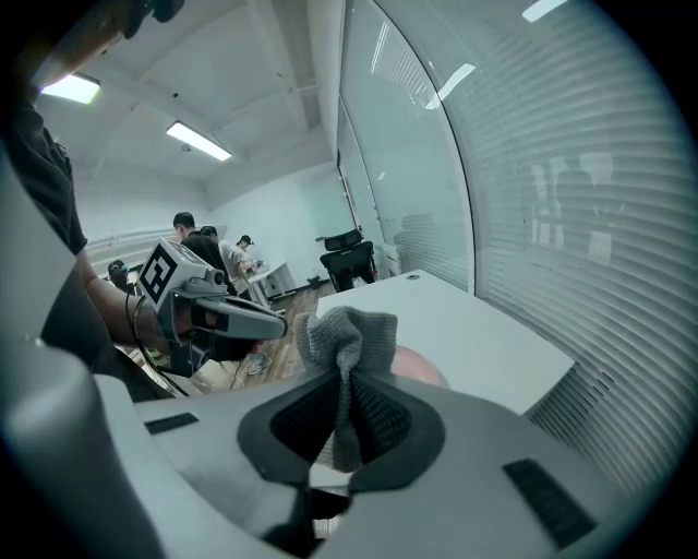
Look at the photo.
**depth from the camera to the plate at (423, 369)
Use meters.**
0.312 meters.

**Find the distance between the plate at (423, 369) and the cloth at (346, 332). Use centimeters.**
30.0 centimeters.

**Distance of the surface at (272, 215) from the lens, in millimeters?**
2863 millimeters.

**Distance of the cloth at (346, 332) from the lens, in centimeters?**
10.7 centimeters.

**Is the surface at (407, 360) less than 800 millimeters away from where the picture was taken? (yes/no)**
Yes.

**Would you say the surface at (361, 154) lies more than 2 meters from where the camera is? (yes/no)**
No.

